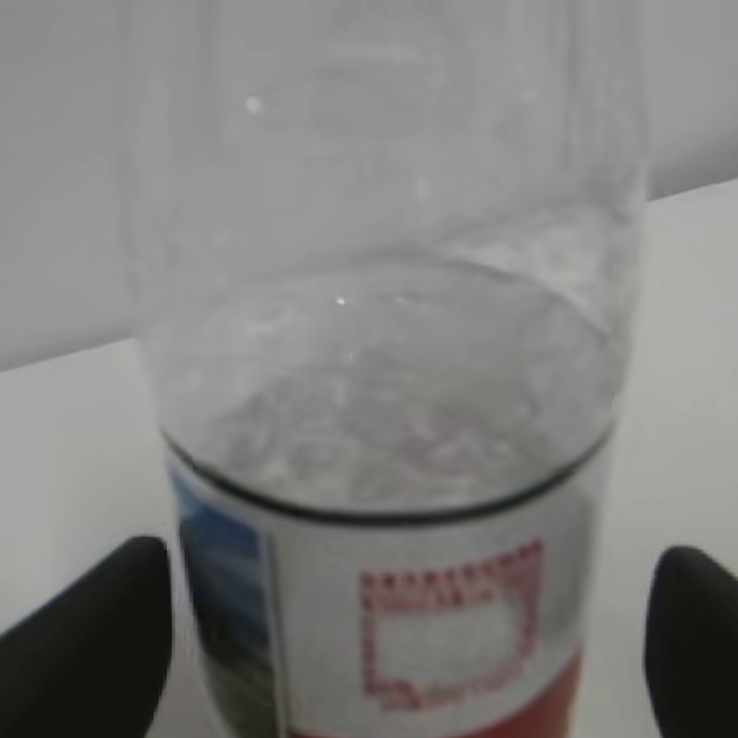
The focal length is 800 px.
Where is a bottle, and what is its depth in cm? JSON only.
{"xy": [382, 195], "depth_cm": 43.8}
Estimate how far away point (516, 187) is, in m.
0.489
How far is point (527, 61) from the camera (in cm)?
45.6
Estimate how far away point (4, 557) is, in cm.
24.3
